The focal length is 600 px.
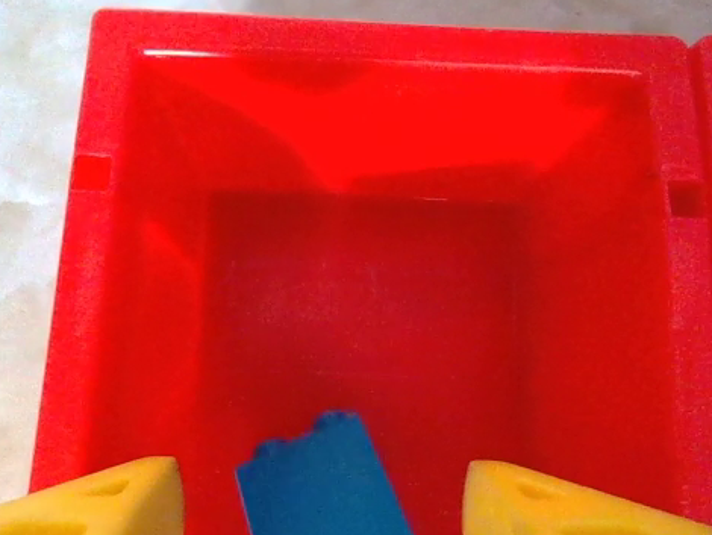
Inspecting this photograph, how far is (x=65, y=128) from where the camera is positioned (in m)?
0.191

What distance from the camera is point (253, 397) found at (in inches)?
6.85

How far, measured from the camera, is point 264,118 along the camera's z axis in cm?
13.6

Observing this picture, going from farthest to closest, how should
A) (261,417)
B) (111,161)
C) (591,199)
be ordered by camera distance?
1. (261,417)
2. (591,199)
3. (111,161)

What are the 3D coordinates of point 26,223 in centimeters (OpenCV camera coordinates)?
(-10.5, -1.4, 18.4)

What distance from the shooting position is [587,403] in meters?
0.136

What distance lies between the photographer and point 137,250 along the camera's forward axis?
0.123 metres

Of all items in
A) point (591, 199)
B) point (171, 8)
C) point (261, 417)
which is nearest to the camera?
point (591, 199)

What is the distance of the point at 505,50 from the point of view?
119 millimetres

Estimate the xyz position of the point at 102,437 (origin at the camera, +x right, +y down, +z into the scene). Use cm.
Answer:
(-4.7, 3.1, 10.7)

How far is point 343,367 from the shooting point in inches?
7.02

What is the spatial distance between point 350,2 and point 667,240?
0.469ft

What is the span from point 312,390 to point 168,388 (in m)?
0.044

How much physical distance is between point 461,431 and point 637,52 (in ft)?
0.359

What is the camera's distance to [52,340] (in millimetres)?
100

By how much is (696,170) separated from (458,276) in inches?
3.17

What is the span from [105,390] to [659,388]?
102 millimetres

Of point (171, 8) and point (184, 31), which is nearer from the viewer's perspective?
point (184, 31)

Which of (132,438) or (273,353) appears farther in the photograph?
(273,353)

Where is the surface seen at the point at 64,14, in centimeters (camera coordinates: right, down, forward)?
(-10.1, -8.8, 20.0)

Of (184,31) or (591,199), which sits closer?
(184,31)

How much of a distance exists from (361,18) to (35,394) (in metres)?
0.163

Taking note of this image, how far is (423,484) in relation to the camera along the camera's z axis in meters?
0.173
